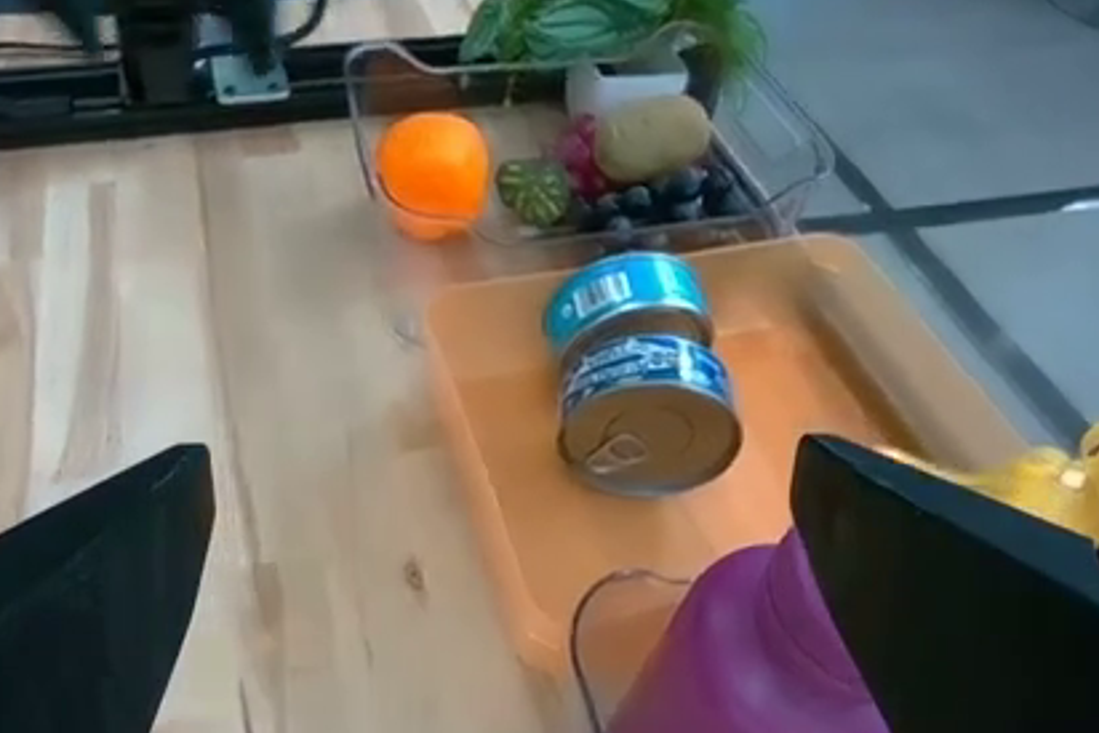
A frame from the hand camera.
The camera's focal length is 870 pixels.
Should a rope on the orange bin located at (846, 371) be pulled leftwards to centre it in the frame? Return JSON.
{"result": "yes"}
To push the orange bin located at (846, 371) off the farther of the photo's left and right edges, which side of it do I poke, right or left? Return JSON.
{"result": "right"}
